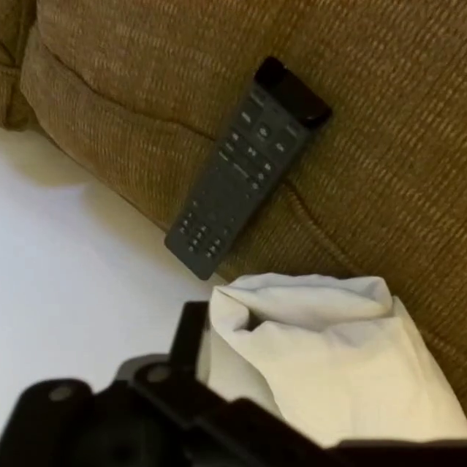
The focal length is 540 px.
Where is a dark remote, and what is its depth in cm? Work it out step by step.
Position in the image: (243, 176)
Edges: (213, 150), (271, 193)
Apparent size = sqrt((271 - 213)^2 + (193 - 150)^2) = 72 px
True size ≈ 4.4 cm
Depth = focal length * true size / apparent size = 540 * 4.4 / 72 = 33.0 cm
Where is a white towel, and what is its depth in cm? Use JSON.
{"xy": [349, 373], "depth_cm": 26.9}
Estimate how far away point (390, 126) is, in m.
0.281
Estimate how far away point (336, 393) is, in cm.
27.1
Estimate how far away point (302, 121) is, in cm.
28.0
